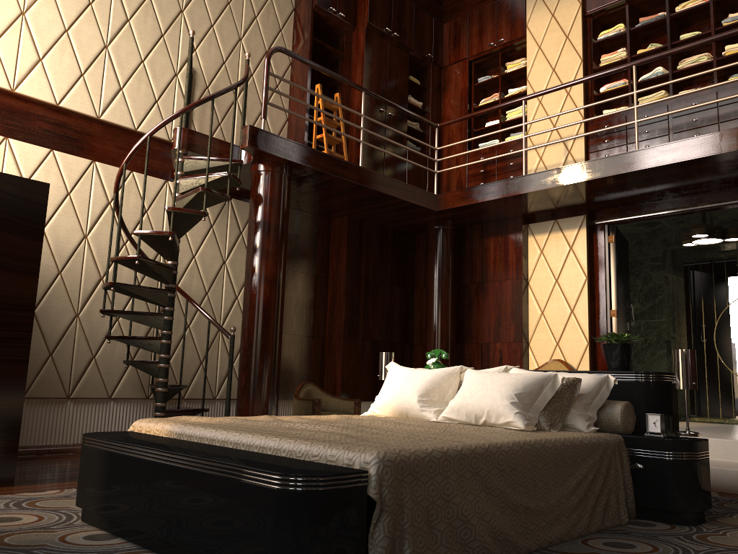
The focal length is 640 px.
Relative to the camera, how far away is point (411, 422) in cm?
285

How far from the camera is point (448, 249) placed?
6.41 metres

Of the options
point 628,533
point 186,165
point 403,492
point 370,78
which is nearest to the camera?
point 403,492

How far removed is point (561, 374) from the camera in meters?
3.16

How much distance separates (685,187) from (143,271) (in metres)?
4.24

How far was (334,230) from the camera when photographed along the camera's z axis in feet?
21.3

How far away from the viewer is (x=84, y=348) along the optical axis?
15.3 ft

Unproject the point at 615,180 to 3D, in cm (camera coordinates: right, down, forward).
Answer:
(195, -76, 506)

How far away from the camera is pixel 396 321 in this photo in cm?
677

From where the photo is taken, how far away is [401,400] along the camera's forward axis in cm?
319

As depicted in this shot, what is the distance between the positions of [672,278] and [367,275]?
3.33m

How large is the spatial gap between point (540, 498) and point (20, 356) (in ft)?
8.49

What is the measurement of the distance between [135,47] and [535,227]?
3.90 m

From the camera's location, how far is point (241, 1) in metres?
5.98

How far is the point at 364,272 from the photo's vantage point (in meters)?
6.49

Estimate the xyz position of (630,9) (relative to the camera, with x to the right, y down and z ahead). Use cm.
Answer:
(247, -252, 603)

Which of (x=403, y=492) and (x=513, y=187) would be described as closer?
(x=403, y=492)

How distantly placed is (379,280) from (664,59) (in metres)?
3.41

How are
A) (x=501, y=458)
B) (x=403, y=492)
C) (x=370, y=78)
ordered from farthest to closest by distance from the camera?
(x=370, y=78) → (x=501, y=458) → (x=403, y=492)

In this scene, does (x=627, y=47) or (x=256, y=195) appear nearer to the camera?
(x=256, y=195)

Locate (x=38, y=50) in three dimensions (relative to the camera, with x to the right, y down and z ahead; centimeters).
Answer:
(-239, -164, 461)

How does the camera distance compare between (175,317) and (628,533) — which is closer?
(628,533)

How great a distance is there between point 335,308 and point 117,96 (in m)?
2.72
